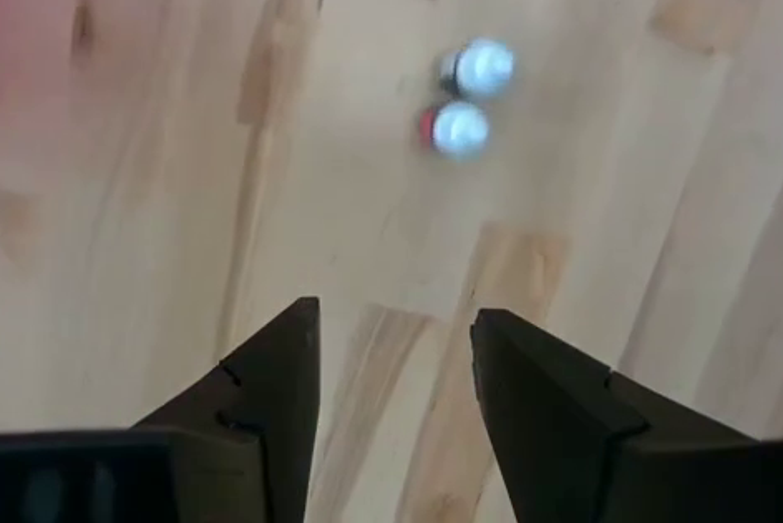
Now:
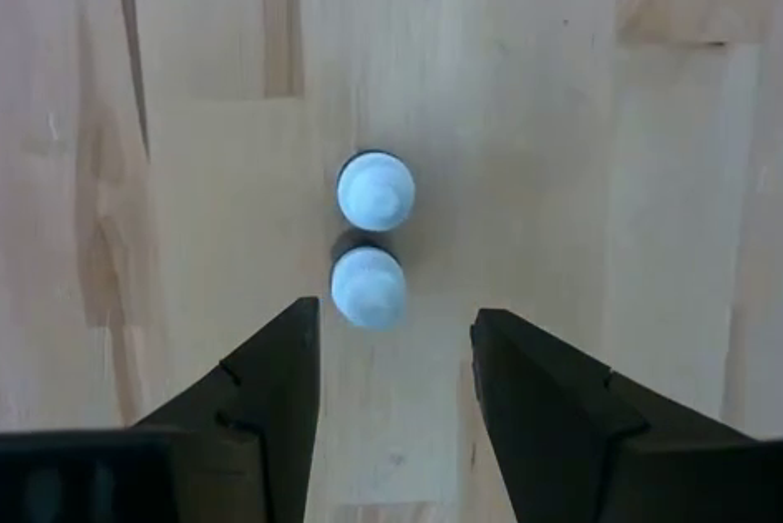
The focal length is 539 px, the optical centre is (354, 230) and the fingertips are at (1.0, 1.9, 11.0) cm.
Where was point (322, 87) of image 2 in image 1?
out of view
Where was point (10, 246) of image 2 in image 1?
[200, 47]
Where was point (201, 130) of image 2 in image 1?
[361, 4]
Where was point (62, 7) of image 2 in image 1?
out of view
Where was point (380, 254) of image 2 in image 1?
[475, 109]
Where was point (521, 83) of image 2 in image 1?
[579, 37]
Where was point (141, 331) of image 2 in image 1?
[272, 138]
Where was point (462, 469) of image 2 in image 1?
[462, 298]
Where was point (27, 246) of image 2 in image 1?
[212, 50]
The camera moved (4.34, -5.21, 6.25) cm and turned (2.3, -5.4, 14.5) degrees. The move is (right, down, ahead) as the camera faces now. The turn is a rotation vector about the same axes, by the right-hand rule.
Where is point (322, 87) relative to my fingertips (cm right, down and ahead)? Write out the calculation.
Same point in image 1: out of view, so can't triangulate
Depth by eye ≈ 14.8 cm
Right of the camera = (x − centre x) × depth / focal length = (322 − 354) × 14.8 / 539 = -0.9 cm
Down from the camera = (y − centre y) × depth / focal length = (87 − 230) × 14.8 / 539 = -3.9 cm
Offset = (right, down, depth) − fingertips = (-0.9, -3.9, 14.8) − (1.0, 1.9, 11.0) = (-1.9, -5.8, 3.8) cm
Would the fingertips close on that exact spot? no
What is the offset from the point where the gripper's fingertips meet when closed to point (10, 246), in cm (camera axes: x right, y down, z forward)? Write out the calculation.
Same point in image 1: (200, 47)
Lens distortion: small
Corrected for the turn = (200, 47) rotated by (-2.3, 5.4, -14.5) degrees = (218, 111)
Shift in x = 218 − 10 = 208 px
Pixels from centre = 218 − 354 = -136 px
Depth = (focal length × move right − pixels from centre × move ahead) / shift = (539 × 4.34 − (-136) × 6.25) / 208 = (2339.26 − (-850)) / 208 = 3189.26 / 208 = 15.3 cm
Right of the camera = (x − centre x) × depth / focal length = (10 − 354) × 15.3 / 539 = -9.8 cm
Down from the camera = (y − centre y) × depth / focal length = (246 − 230) × 15.3 / 539 = 0.5 cm
Offset = (right, down, depth) − fingertips = (-9.8, 0.5, 15.3) − (1.0, 1.9, 11.0) = (-10.8, -1.4, 4.3) cm
Would the fingertips close on that exact spot? no
